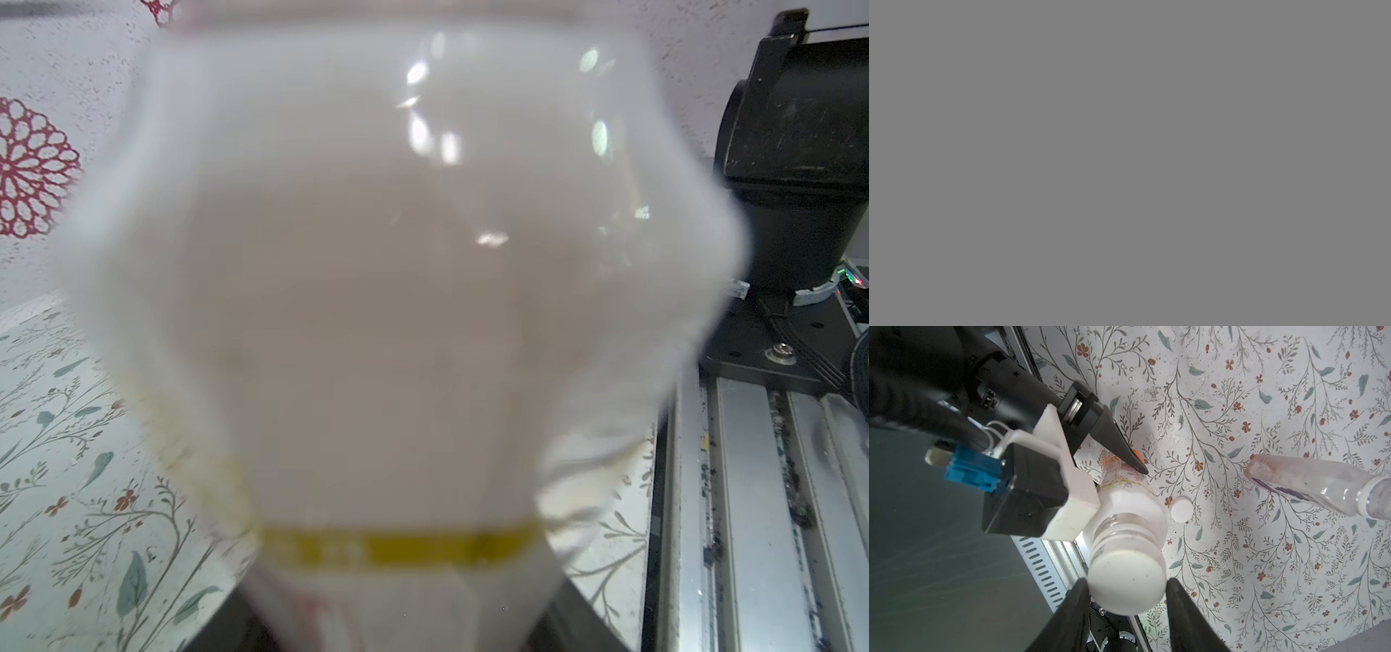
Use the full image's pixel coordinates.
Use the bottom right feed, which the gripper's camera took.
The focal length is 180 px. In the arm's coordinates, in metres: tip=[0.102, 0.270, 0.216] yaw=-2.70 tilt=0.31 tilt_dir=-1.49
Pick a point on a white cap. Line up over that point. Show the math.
White cap: at (1127, 573)
Going straight down, the gripper lands at: (1129, 590)
Error right in the picture ≈ -0.002 m
Error up in the picture ≈ 0.015 m
Picture right, in the arm's axes = (cos(yaw), sin(yaw)) = (cos(-2.70), sin(-2.70)) = (-0.904, -0.427)
Picture up, in the arm's axes = (-sin(yaw), cos(yaw)) = (0.427, -0.904)
Move = error right · picture right + error up · picture up = -0.002 · (-0.904, -0.427) + 0.015 · (0.427, -0.904) = (0.008, -0.013) m
Goal = tip + move = (0.102, 0.270) + (0.008, -0.013) = (0.110, 0.257) m
Length of the move = √(0.008² + (-0.013)²) = 0.015 m
Lined up before the move (within 0.02 m)? 0.015 < 0.02, so yes
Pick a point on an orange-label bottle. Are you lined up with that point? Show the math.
Orange-label bottle: at (1131, 513)
Going straight down, the gripper lands at: (1129, 590)
Error right in the picture ≈ 0.004 m
Error up in the picture ≈ 0.034 m
Picture right, in the arm's axes = (cos(yaw), sin(yaw)) = (cos(-2.70), sin(-2.70)) = (-0.904, -0.427)
Picture up, in the arm's axes = (-sin(yaw), cos(yaw)) = (0.427, -0.904)
Move = error right · picture right + error up · picture up = 0.004 · (-0.904, -0.427) + 0.034 · (0.427, -0.904) = (0.011, -0.032) m
Goal = tip + move = (0.102, 0.270) + (0.011, -0.032) = (0.113, 0.238) m
Length of the move = √(0.011² + (-0.032)²) = 0.034 m
Lined up (within 0.02 m)? 0.034 ≥ 0.02, so no
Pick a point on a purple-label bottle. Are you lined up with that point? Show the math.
Purple-label bottle: at (1310, 486)
Going straight down, the gripper lands at: (1129, 590)
Error right in the picture ≈ 0.221 m
Error up in the picture ≈ 0.029 m
Picture right, in the arm's axes = (cos(yaw), sin(yaw)) = (cos(-2.70), sin(-2.70)) = (-0.904, -0.427)
Picture up, in the arm's axes = (-sin(yaw), cos(yaw)) = (0.427, -0.904)
Move = error right · picture right + error up · picture up = 0.221 · (-0.904, -0.427) + 0.029 · (0.427, -0.904) = (-0.187, -0.121) m
Goal = tip + move = (0.102, 0.270) + (-0.187, -0.121) = (-0.085, 0.149) m
Length of the move = √((-0.187)² + (-0.121)²) = 0.223 m
Lined up (within 0.02 m)? 0.223 ≥ 0.02, so no
